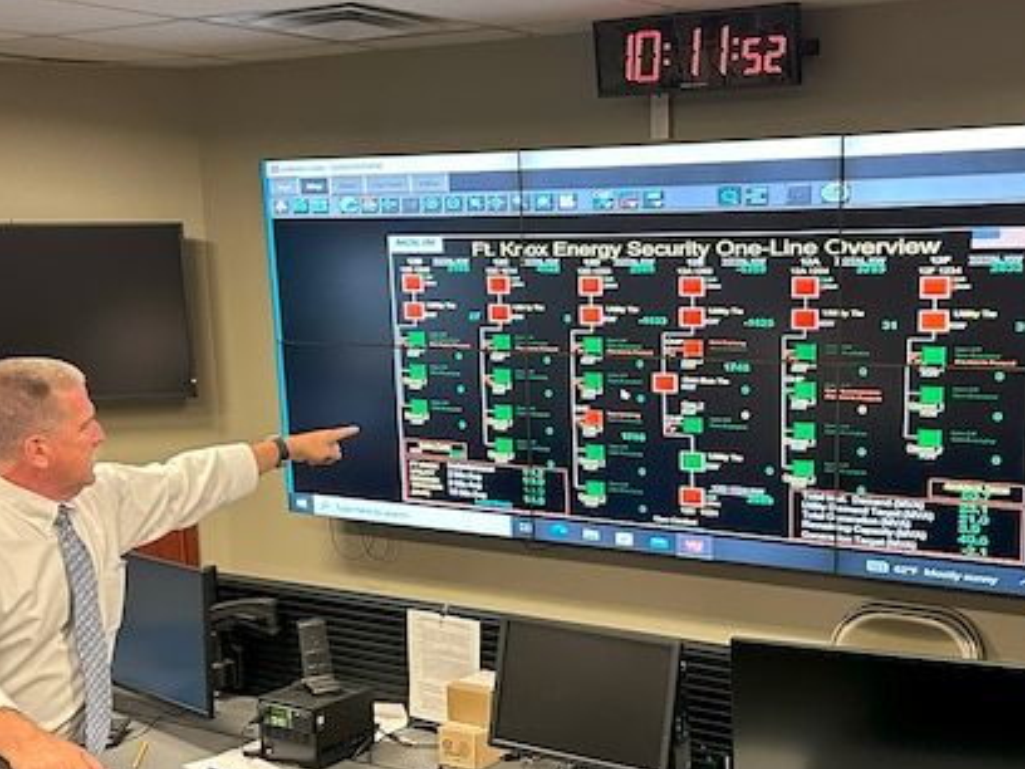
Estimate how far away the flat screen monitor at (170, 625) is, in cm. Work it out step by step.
Edges: (166, 559), (166, 705)
Actual span ~ 32.9 cm
Span in pixels = 705 - 559 = 146 px
Focal length ~ 1440 px
Distance from the camera = focal length * actual span / span in pixels = 1440 * 32.9 / 146 = 324.5 cm
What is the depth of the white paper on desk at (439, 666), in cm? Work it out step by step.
Edges: (436, 611), (437, 724)
Actual span ~ 24.8 cm
Span in pixels = sqrt((437 - 436)**2 + (724 - 611)**2) = 113 px
Distance from the camera = focal length * actual span / span in pixels = 1440 * 24.8 / 113 = 316.0 cm
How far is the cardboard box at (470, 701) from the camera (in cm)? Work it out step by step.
Edges: (478, 670), (478, 729)
Actual span ~ 12.5 cm
Span in pixels = 729 - 670 = 59 px
Distance from the camera = focal length * actual span / span in pixels = 1440 * 12.5 / 59 = 305.1 cm
